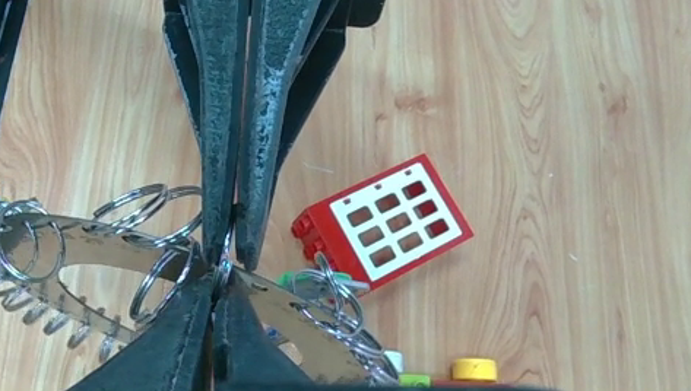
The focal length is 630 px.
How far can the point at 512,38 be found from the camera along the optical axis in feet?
1.78

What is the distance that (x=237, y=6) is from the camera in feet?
0.40

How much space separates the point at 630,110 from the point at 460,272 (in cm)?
22.3

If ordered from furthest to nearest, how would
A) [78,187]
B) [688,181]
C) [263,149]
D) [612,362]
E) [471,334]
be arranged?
[688,181] > [612,362] > [471,334] > [78,187] > [263,149]

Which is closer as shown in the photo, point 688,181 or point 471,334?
point 471,334

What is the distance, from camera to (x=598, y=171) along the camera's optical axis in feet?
1.72

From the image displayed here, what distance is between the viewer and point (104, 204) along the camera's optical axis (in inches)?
14.79

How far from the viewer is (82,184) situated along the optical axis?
37.5cm

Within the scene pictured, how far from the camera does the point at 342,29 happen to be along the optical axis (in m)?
0.18

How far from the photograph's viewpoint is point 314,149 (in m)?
0.44

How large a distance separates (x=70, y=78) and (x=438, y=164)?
0.27m

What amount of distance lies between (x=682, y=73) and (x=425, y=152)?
0.27 meters

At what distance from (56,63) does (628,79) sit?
0.46 metres

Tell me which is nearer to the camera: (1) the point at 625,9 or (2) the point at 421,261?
(2) the point at 421,261

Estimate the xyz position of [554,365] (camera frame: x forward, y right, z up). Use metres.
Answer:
(0.452, 0.140, -0.117)

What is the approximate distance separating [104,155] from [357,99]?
187 millimetres

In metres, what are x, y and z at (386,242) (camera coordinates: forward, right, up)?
(0.400, 0.024, -0.030)

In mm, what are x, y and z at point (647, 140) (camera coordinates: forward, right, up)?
(554, 240, 43)

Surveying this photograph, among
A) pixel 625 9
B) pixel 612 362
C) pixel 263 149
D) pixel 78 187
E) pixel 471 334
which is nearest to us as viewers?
pixel 263 149

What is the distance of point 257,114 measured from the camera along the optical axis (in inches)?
4.96

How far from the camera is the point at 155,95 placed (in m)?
0.41

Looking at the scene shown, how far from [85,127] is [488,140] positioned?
295mm

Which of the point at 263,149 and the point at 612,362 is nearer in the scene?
the point at 263,149
